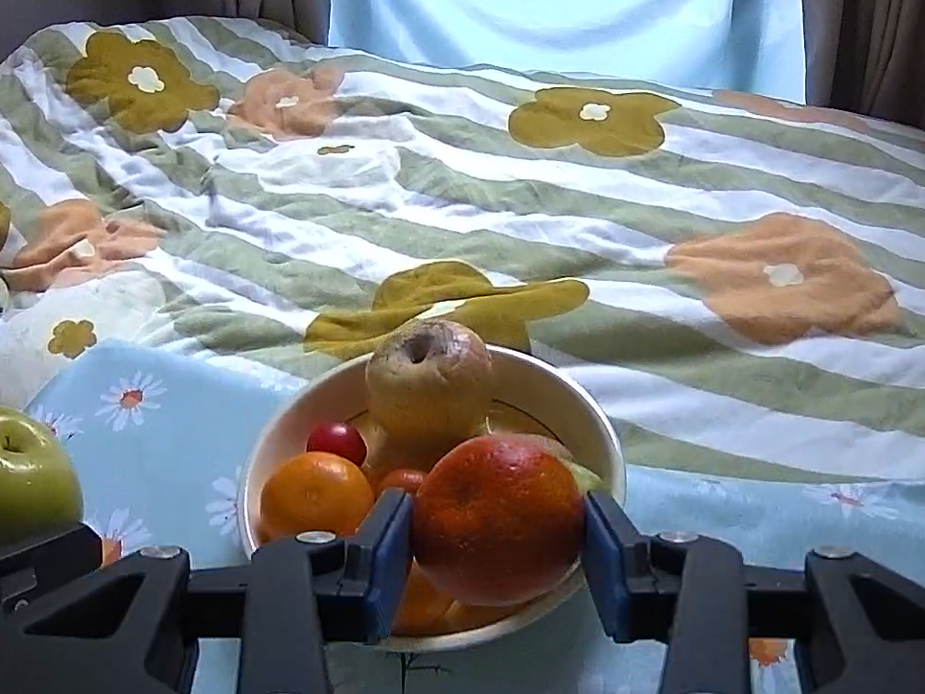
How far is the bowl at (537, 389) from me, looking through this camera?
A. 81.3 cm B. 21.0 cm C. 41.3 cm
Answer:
C
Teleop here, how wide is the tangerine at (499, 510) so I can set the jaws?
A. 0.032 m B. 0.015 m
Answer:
A
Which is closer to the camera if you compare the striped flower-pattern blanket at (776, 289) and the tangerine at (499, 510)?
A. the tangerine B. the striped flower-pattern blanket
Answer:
A
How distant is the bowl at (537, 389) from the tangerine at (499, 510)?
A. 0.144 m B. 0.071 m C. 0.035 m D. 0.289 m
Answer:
D
